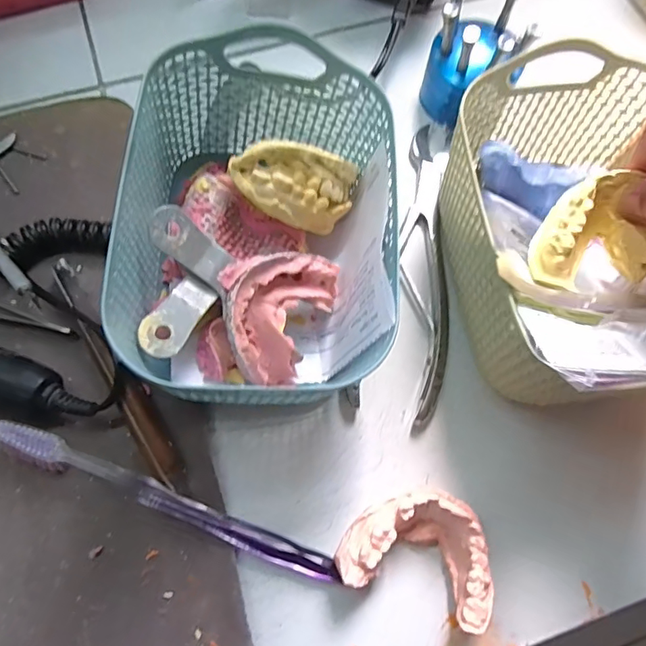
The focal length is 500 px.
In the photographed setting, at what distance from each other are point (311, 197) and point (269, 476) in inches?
5.78

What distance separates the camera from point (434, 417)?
0.28m

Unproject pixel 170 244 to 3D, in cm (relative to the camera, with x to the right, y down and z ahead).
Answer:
(-7.1, -3.7, 23.3)

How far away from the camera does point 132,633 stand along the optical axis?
0.772 feet

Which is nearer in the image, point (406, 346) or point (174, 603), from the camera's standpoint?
point (174, 603)

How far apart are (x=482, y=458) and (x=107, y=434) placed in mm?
200

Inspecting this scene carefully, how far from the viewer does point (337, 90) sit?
262mm

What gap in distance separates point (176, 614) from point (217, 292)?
0.514 ft

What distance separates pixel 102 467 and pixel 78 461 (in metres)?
0.01

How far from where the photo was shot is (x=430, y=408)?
0.27m

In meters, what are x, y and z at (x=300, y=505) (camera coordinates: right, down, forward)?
(-0.012, 0.095, 0.260)

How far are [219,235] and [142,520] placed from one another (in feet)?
0.49

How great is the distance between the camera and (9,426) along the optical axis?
24.7cm

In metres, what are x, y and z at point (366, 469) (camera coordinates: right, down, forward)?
(0.023, 0.078, 0.266)

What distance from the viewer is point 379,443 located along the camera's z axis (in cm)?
27.0

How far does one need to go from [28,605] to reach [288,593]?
0.404ft

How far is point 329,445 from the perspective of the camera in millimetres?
270

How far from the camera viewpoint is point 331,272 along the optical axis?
263mm

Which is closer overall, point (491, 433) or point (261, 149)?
point (261, 149)

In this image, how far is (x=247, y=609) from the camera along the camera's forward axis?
9.47 inches
